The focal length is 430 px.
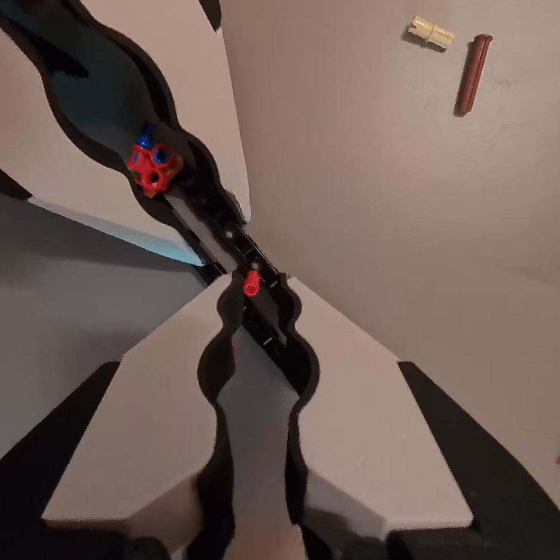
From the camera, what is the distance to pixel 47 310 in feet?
0.580

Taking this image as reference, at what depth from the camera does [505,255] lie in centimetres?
16.8

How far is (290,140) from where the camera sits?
0.167m

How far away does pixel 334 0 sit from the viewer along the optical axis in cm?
16.2

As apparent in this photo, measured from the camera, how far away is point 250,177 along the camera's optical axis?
16.9 cm

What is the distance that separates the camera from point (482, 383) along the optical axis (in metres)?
0.173

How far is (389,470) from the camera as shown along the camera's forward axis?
0.069m

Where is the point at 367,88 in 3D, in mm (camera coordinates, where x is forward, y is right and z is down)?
(165, 31, -68)

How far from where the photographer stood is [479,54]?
157mm

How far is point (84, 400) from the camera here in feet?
0.262

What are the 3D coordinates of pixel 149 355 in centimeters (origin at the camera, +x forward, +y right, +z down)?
(9.3, -3.0, 1.7)
